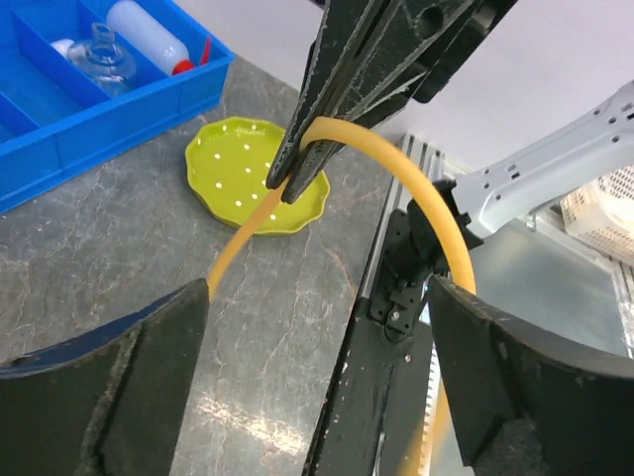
Which way do you shift the gripper sideways to widen the gap between it and the blue bin at (62, 126)?
Answer:
right
depth check: moving the blue bin at (62, 126) to the yellow-green dotted plate at (230, 156), does it go closer to the camera or farther from it?
Answer:
farther
With the blue bin at (62, 126) as reference, answer right or left: where is the yellow-green dotted plate at (230, 156) in the image?
Answer:
right
